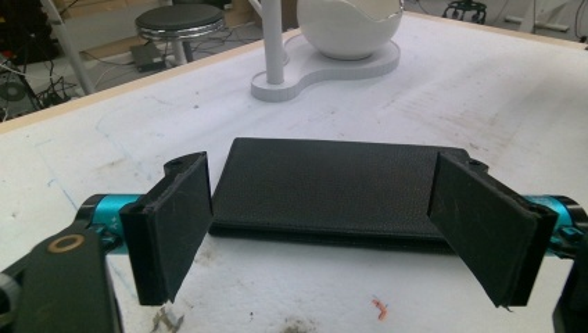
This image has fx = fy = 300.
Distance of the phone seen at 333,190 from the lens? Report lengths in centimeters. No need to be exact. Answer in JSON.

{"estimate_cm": 21}

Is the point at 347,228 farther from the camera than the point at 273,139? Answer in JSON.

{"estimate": false}

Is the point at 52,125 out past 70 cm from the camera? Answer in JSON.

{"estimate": false}

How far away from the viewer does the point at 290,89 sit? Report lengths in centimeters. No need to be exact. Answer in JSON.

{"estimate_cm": 34}

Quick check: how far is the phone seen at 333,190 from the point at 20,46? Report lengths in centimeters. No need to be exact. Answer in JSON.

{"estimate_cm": 240}

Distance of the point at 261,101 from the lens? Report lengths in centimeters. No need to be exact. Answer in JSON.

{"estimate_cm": 34}

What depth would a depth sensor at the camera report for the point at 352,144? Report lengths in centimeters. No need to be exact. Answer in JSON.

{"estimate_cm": 25}

